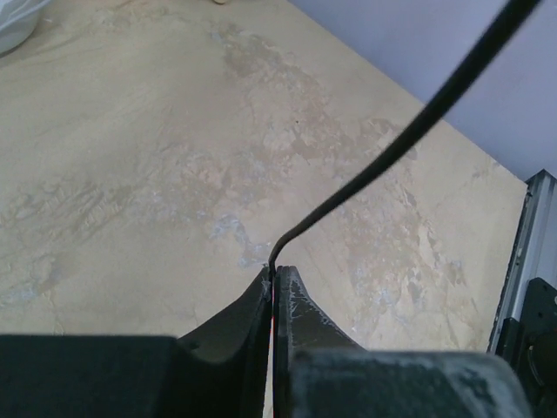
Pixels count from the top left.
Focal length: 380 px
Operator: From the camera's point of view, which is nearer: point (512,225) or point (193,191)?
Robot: Point (193,191)
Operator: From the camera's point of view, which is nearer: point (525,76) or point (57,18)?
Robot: Point (57,18)
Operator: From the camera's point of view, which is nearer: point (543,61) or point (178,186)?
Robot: Point (178,186)
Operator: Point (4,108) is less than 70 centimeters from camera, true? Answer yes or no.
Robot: Yes
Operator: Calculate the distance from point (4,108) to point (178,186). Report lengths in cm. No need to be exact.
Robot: Around 16 centimeters
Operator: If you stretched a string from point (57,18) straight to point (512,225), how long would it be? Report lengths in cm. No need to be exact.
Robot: Around 58 centimeters
